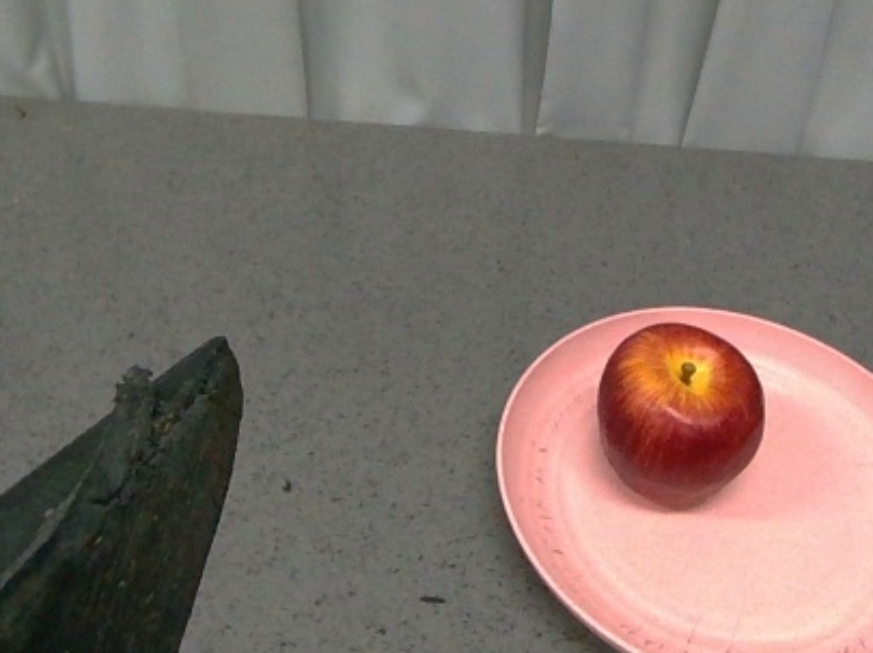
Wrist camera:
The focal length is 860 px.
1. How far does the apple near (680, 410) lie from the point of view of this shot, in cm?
39 cm
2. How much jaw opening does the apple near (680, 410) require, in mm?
78 mm
